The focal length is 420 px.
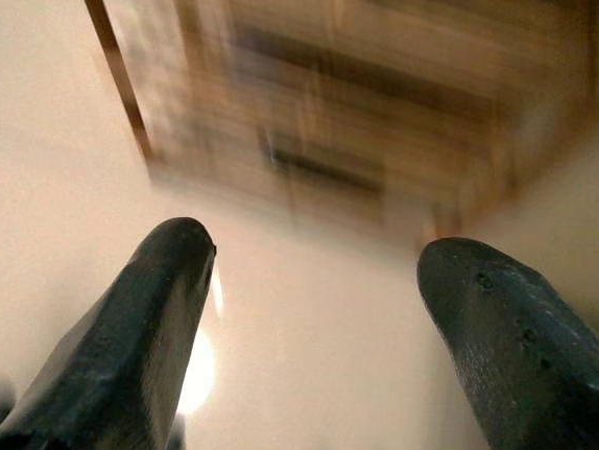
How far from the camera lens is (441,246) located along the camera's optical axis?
95 mm

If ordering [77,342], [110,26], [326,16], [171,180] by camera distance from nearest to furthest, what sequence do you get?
[77,342] → [326,16] → [110,26] → [171,180]

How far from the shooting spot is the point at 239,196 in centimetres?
85.5

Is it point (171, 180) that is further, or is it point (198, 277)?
point (171, 180)

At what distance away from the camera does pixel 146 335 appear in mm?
60

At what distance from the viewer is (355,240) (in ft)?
2.800

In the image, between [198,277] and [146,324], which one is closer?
[146,324]

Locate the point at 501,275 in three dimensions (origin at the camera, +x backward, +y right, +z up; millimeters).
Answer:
(-75, 35, -9)

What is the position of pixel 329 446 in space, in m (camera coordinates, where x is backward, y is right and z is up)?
(-0.660, 0.045, -0.341)

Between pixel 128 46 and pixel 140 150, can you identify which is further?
pixel 140 150

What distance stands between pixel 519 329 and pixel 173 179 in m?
0.838

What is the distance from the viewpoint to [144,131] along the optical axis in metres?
0.789

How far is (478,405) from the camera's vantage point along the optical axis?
7.8 centimetres

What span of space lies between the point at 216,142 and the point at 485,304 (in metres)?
0.774

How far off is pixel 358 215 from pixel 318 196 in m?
0.089

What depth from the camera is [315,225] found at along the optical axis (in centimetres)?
85.6

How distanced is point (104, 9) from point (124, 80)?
0.124m

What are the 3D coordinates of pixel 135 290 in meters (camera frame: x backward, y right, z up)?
(-0.067, -0.026, -0.010)

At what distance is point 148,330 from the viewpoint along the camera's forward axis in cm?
6.1

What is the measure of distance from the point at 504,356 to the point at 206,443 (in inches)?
26.79

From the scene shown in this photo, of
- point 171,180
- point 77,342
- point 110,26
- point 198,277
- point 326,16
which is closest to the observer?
point 77,342

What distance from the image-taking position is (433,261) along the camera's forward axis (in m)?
0.097
